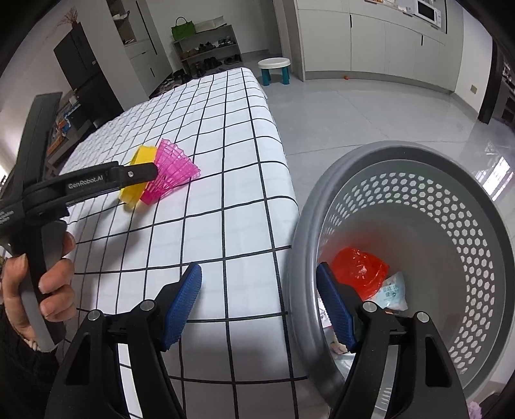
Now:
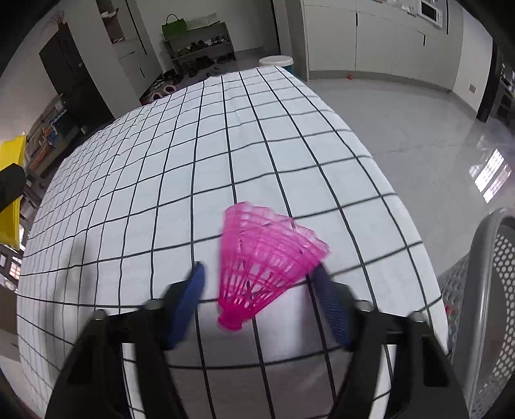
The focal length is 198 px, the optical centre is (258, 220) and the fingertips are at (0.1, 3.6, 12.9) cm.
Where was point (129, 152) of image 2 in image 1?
[119, 147]
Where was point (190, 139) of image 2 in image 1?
[156, 135]
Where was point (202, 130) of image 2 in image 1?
[167, 126]
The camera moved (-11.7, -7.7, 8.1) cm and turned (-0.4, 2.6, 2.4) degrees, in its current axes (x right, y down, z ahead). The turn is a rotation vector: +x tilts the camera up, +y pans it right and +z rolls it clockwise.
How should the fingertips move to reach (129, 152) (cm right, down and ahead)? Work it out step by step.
Match in image 1: (119, 147)
Lens distortion: too large to triangulate
Depth: about 24.3 cm
Right of the camera: about -19.7 cm
Down from the camera: about -10.2 cm
From the fingertips = (right, down, depth) - fingertips = (-19.7, -10.2, 24.3) - (0.1, 3.6, 12.9) = (-19.8, -13.8, 11.4) cm
Between the fingers? no
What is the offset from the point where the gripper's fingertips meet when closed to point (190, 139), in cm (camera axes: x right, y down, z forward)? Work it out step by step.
Match in image 1: (156, 135)
Lens distortion: too large to triangulate
Depth: about 22.2 cm
Right of the camera: about -8.5 cm
Down from the camera: about -10.0 cm
From the fingertips = (right, down, depth) - fingertips = (-8.5, -10.0, 22.2) - (0.1, 3.6, 12.9) = (-8.6, -13.6, 9.3) cm
Between the fingers? no
